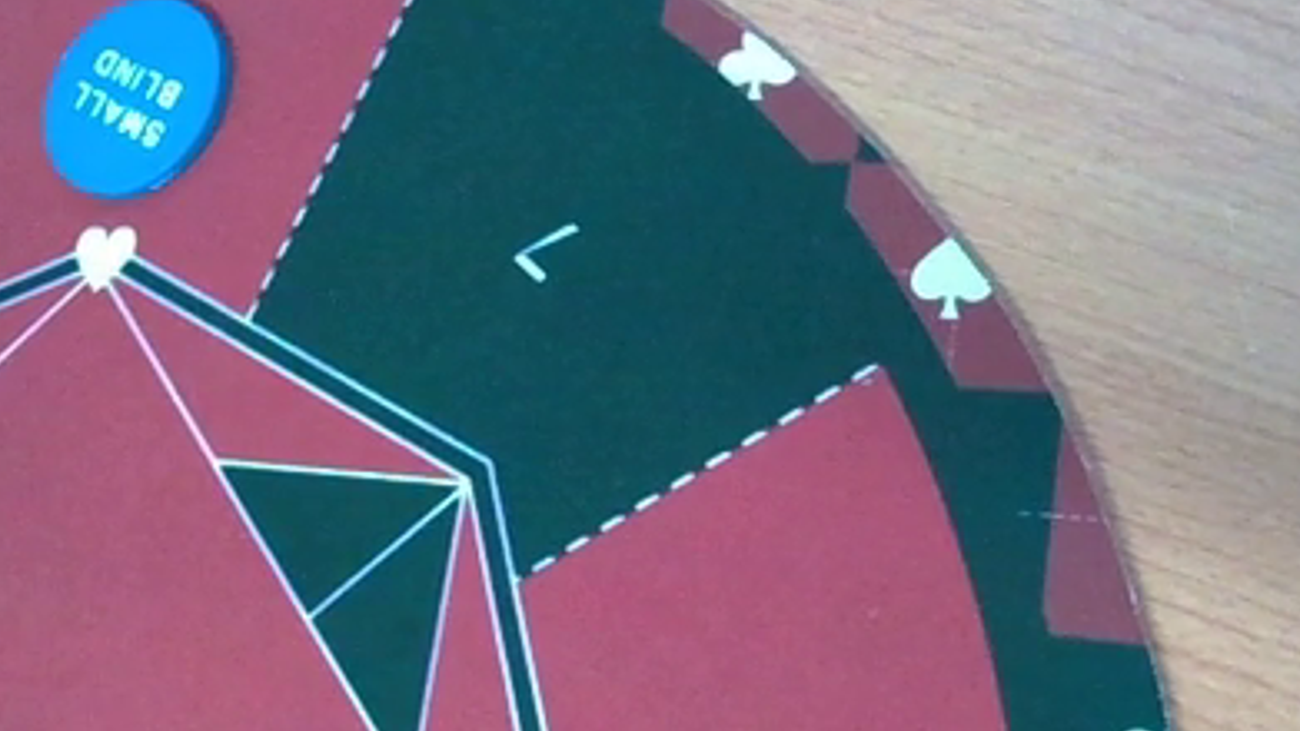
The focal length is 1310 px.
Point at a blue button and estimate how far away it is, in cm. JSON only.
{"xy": [137, 91], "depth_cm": 29.5}
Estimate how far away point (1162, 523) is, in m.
0.215
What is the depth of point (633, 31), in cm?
26.1
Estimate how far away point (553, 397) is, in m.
0.250
